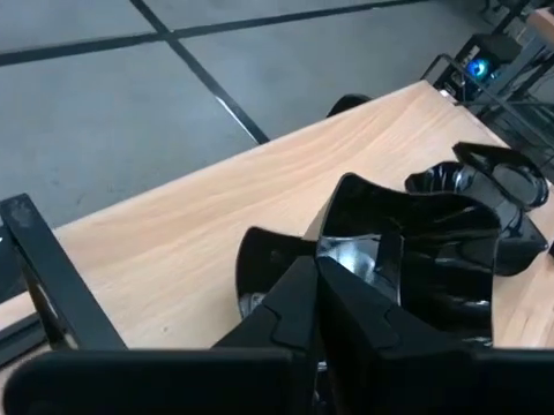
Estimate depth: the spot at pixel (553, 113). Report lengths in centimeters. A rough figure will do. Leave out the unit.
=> 228
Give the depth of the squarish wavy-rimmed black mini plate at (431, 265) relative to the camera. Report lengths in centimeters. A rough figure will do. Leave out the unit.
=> 14
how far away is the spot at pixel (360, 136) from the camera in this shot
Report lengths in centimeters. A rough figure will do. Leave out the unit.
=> 31
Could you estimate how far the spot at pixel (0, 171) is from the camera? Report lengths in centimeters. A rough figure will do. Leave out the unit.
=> 116
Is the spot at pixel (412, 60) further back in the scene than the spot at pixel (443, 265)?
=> yes
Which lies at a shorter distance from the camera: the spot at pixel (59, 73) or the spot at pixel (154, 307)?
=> spot at pixel (154, 307)
